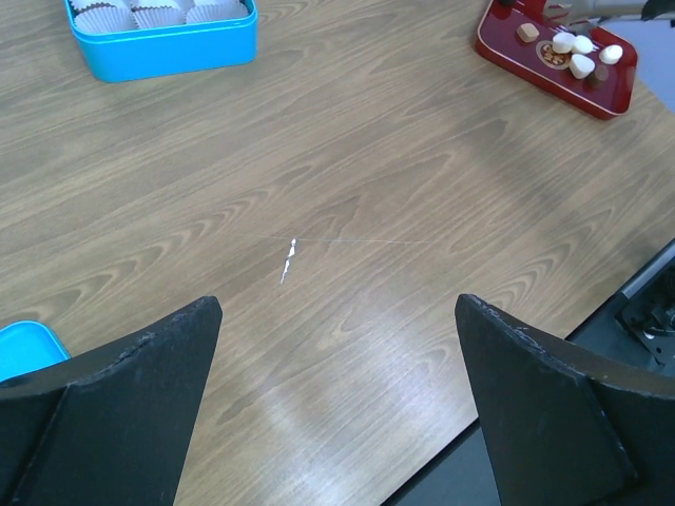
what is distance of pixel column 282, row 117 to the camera It's 47.3 centimetres away.
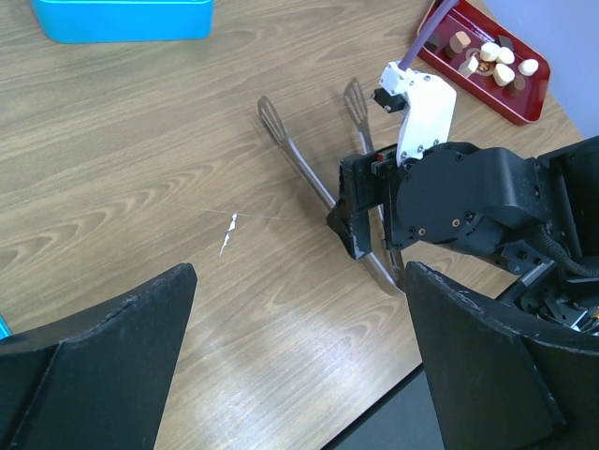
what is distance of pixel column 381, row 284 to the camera It's 42.3 centimetres away.
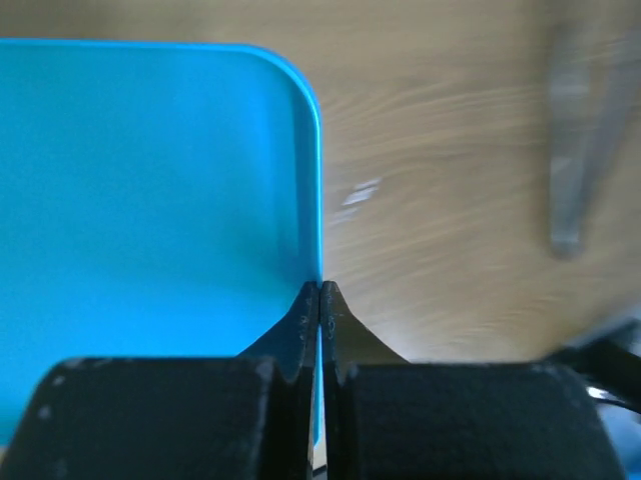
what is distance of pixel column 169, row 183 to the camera It's 12.7 centimetres away.
